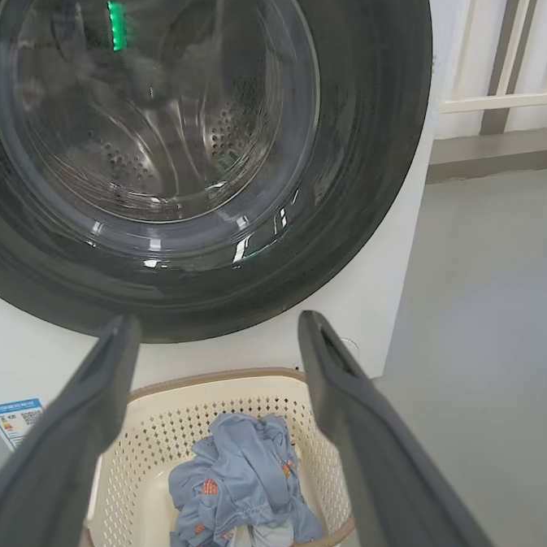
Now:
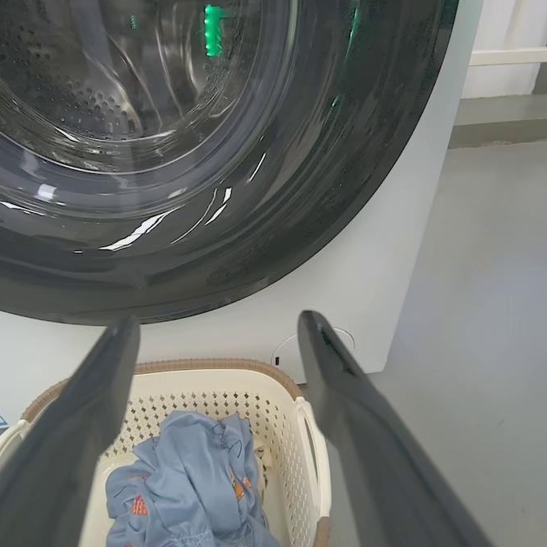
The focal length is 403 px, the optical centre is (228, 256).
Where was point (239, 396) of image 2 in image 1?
[270, 400]
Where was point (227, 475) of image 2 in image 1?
[275, 458]
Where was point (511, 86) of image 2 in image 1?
[461, 129]
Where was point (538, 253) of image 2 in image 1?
[498, 271]
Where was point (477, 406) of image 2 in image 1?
[462, 399]
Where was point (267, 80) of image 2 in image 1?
[294, 149]
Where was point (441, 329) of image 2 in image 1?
[426, 339]
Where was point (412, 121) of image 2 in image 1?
[401, 176]
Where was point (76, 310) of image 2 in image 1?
[147, 330]
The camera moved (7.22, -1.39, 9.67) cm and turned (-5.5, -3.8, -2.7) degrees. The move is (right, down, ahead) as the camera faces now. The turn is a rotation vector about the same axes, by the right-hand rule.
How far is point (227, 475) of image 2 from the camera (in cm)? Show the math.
Match in image 1: (275, 458)
Lens distortion: small
Corrected for the turn = (275, 458) rotated by (5.5, 3.8, 2.7) degrees = (291, 416)
Disparity in x = 291 - 227 = 64 px
Pixels from centre = 291 - 228 = 63 px
Depth = (focal length * move right - pixels from centre * move ahead) / disparity = (403 * 7.22 - 63 * 9.67) / 64 = (2909.66 - 609.21) / 64 = 2300.45 / 64 = 35.9 cm
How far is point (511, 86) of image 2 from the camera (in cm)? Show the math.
Match in image 1: (461, 129)
Lens distortion: too large to triangulate
Depth by eye: about 135.5 cm
